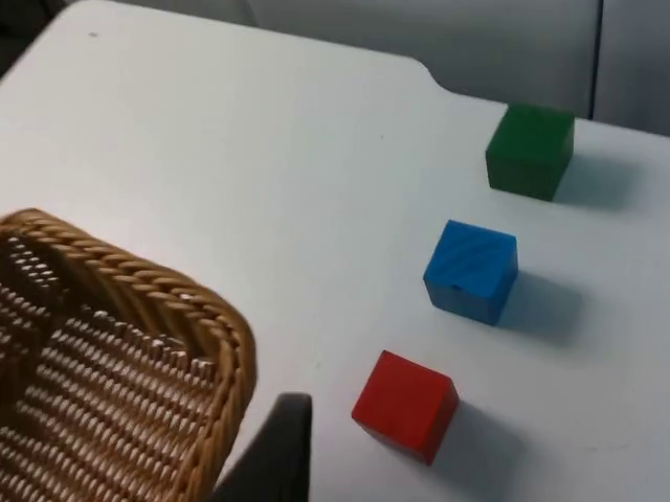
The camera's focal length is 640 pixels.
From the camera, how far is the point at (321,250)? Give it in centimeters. 53.6 centimeters.
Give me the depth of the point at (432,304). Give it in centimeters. 48.2 centimeters.
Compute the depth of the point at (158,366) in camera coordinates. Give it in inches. 17.0 inches.
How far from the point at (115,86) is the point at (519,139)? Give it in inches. 18.6 inches.
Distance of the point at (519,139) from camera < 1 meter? Yep.
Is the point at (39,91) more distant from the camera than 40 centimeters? Yep.
